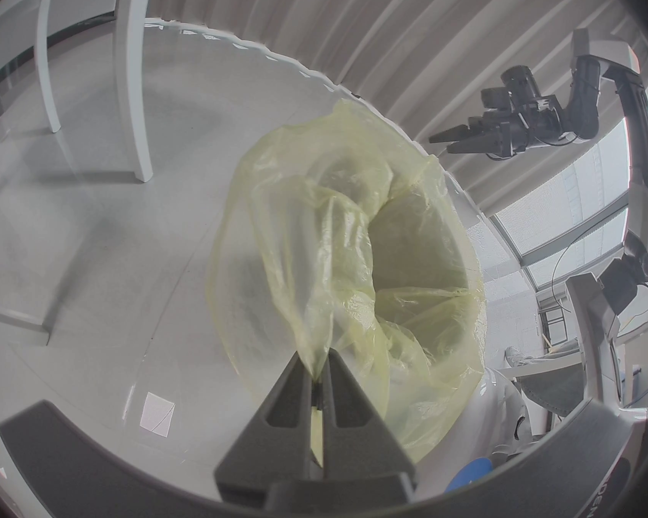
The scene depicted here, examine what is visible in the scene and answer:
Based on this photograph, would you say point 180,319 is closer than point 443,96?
Yes

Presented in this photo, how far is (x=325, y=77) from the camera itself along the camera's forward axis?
2.871ft

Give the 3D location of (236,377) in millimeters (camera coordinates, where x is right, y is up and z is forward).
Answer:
(-127, -180, 256)

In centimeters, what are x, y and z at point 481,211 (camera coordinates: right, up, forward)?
(125.9, 35.8, 130.9)

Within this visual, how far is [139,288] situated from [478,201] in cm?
186.3

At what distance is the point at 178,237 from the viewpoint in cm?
28.3

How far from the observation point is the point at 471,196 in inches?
49.69

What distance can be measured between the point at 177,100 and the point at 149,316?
573 millimetres

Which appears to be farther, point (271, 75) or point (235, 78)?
point (271, 75)

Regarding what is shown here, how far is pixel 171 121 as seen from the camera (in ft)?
1.10

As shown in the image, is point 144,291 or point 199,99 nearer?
point 144,291

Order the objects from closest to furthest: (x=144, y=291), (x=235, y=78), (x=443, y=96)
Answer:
(x=144, y=291) → (x=235, y=78) → (x=443, y=96)

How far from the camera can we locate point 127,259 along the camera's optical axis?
0.740 ft

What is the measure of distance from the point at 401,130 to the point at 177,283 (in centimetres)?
136.8

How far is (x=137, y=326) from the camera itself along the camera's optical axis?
0.21m

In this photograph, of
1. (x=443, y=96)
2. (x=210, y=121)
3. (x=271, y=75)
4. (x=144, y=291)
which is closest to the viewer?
(x=144, y=291)

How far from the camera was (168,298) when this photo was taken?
0.25m

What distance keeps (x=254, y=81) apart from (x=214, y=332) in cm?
86.9

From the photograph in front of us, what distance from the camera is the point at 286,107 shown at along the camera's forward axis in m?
0.58

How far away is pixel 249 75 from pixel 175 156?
1.943 ft

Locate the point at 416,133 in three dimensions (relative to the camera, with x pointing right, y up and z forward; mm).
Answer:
(592, 777, 1041)

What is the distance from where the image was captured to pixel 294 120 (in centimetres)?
57.5

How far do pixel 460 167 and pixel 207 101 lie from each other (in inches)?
58.80
